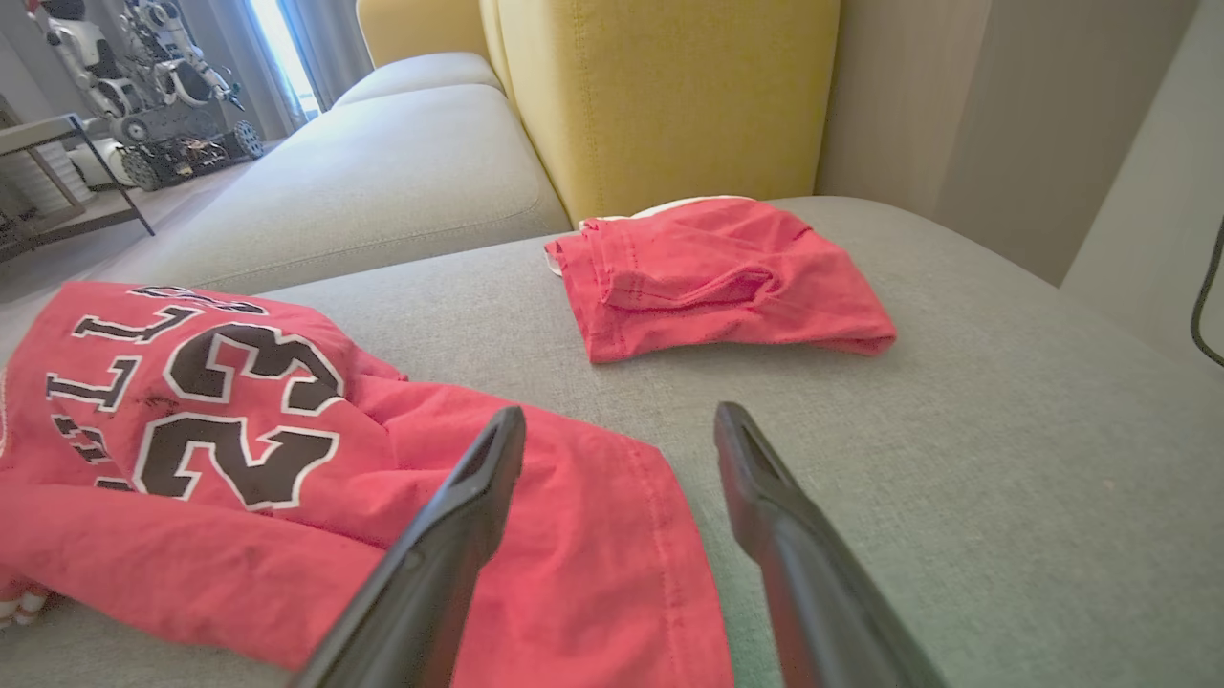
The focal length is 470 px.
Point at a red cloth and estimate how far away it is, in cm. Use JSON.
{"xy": [717, 277], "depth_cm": 24.5}
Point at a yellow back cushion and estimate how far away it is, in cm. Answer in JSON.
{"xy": [670, 96], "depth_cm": 48.9}
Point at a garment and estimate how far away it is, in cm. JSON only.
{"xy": [190, 555], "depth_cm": 15.6}
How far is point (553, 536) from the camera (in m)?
0.155
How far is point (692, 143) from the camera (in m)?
0.524
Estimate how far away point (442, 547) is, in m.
0.072
